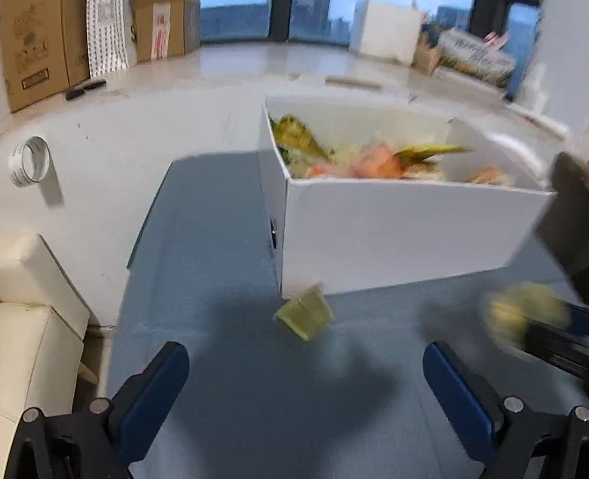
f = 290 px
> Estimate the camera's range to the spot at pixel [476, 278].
275 mm
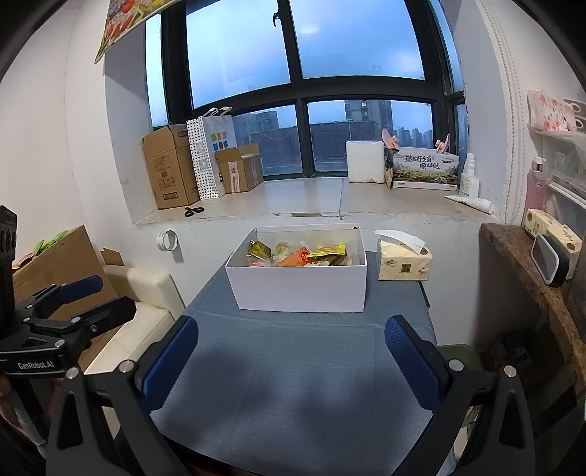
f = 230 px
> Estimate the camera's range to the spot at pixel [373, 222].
602 mm
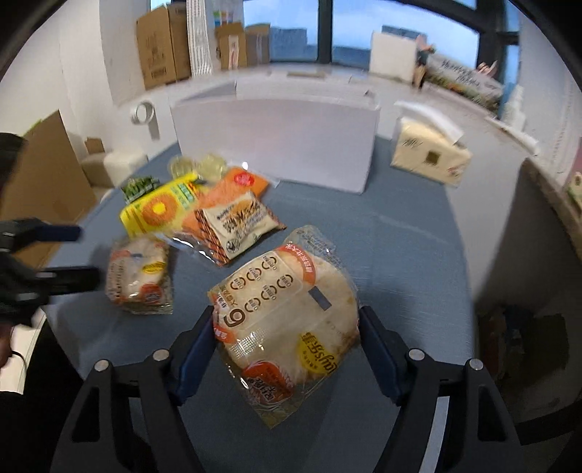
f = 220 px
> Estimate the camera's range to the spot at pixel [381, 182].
298 mm
